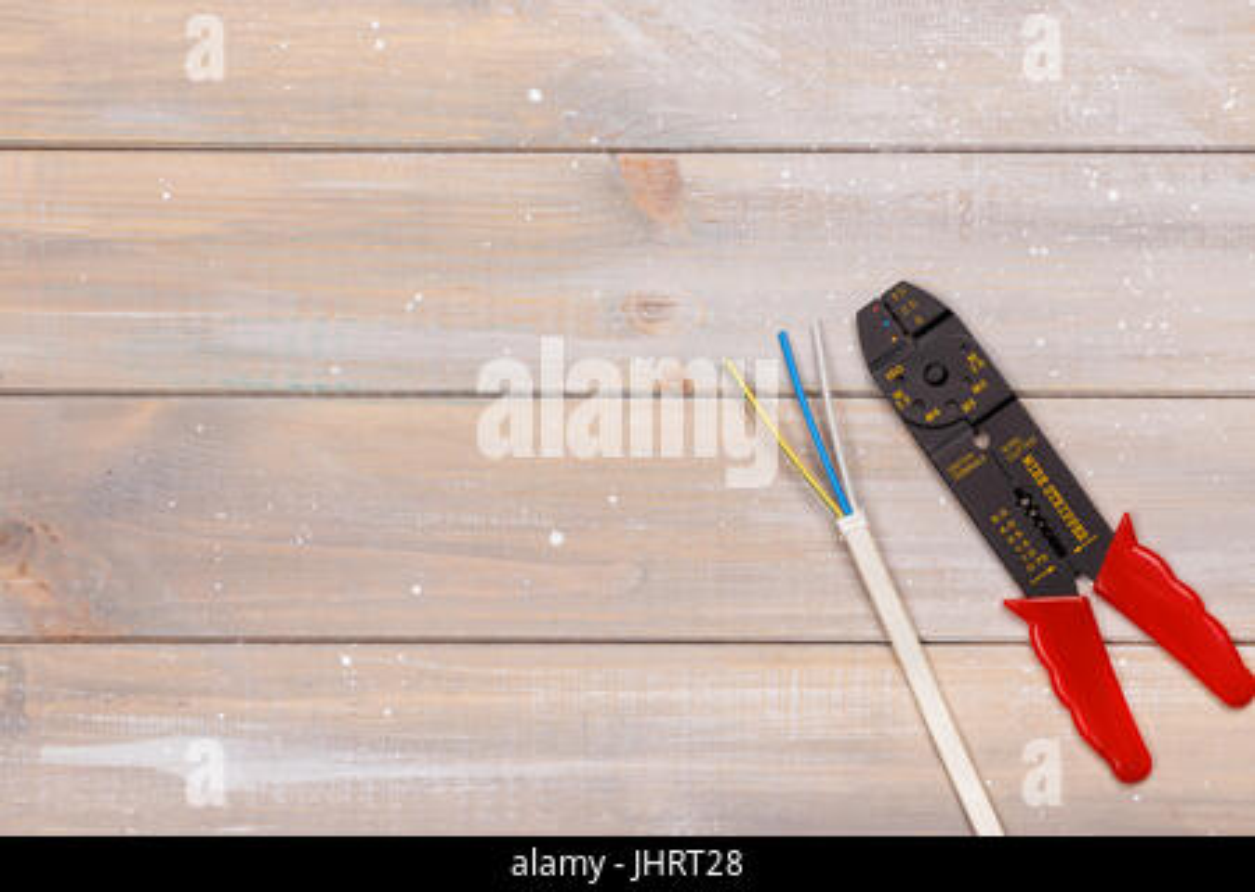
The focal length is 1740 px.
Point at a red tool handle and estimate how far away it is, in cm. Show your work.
Pixel: (1086, 678)
Edges: (1041, 597), (1139, 779)
Span in pixels = √((1139 - 1041)² + (779 - 597)²) = 207 px
Physical span ≈ 7.7 cm
Depth = focal length × physical span / span in pixels = 1740 × 7.7 / 207 = 64.7 cm
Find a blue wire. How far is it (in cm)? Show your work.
Pixel: (812, 425)
Edges: (779, 335), (846, 514)
Span in pixels = √((846 - 779)² + (514 - 335)²) = 191 px
Physical span ≈ 7.2 cm
Depth = focal length × physical span / span in pixels = 1740 × 7.2 / 191 = 65.6 cm
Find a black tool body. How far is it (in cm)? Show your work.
Pixel: (983, 441)
Edges: (882, 299), (1089, 578)
Span in pixels = √((1089 - 882)² + (578 - 299)²) = 347 px
Physical span ≈ 13.1 cm
Depth = focal length × physical span / span in pixels = 1740 × 13.1 / 347 = 65.7 cm
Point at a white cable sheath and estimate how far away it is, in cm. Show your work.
Pixel: (918, 675)
Edges: (849, 517), (991, 834)
Span in pixels = √((991 - 849)² + (834 - 517)²) = 347 px
Physical span ≈ 13.1 cm
Depth = focal length × physical span / span in pixels = 1740 × 13.1 / 347 = 65.7 cm
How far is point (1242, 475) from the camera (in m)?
0.658
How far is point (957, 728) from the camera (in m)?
0.656
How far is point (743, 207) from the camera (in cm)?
66.5
